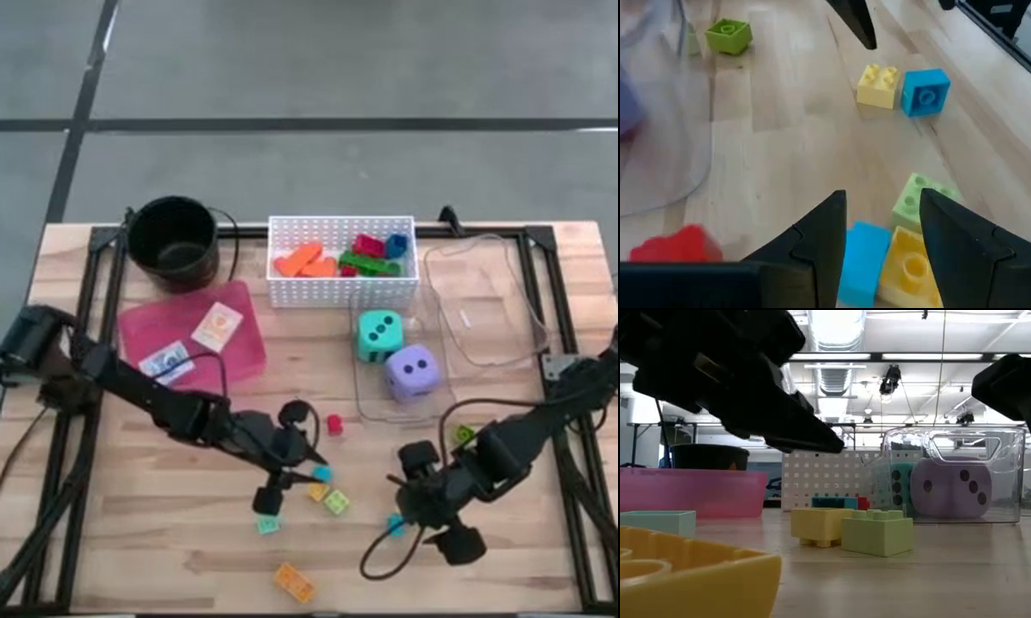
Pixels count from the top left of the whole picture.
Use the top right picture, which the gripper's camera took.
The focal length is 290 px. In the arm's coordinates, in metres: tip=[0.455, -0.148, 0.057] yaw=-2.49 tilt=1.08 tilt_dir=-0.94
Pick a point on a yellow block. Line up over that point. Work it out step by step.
Yellow block: at (910, 268)
Spot straight below the gripper: (877, 244)
Offset right in the picture ≈ 0.017 m
Offset up in the picture ≈ -0.007 m
Picture right, in the arm's axes = (cos(yaw), sin(yaw)) = (cos(-2.49), sin(-2.49)) = (-0.795, -0.606)
Picture up, in the arm's axes = (-sin(yaw), cos(yaw)) = (0.606, -0.795)
Move = offset right × picture right + offset up × picture up = 0.017 × (-0.795, -0.606) + (-0.007) × (0.606, -0.795) = (-0.018, -0.005) m
New position = tip + move = (0.455, -0.148) + (-0.018, -0.005) = (0.437, -0.153) m
Length of the move = √((-0.018)² + (-0.005)²) = 0.019 m
Lined up before the move (within 0.02 m)? 0.019 < 0.02, so yes
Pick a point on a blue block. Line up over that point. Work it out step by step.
Blue block: at (864, 253)
Spot straight below the gripper: (877, 244)
Offset right in the picture ≈ -0.006 m
Offset up in the picture ≈ -0.004 m
Picture right, in the arm's axes = (cos(yaw), sin(yaw)) = (cos(-2.49), sin(-2.49)) = (-0.795, -0.606)
Picture up, in the arm's axes = (-sin(yaw), cos(yaw)) = (0.606, -0.795)
Move = offset right × picture right + offset up × picture up = -0.006 × (-0.795, -0.606) + (-0.004) × (0.606, -0.795) = (0.002, 0.007) m
New position = tip + move = (0.455, -0.148) + (0.002, 0.007) = (0.457, -0.141) m
Length of the move = √(0.002² + 0.007²) = 0.007 m
Lined up before the move (within 0.02 m)? 0.007 < 0.02, so yes
